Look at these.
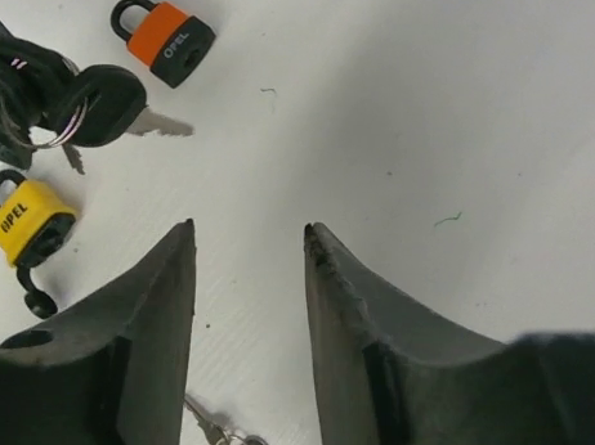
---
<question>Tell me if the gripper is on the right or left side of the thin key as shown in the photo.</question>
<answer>right</answer>
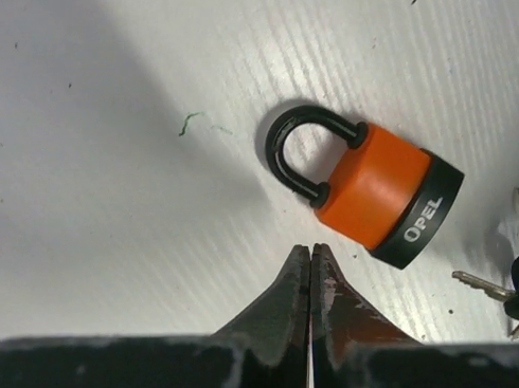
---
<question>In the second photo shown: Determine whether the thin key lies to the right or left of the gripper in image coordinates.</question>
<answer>right</answer>
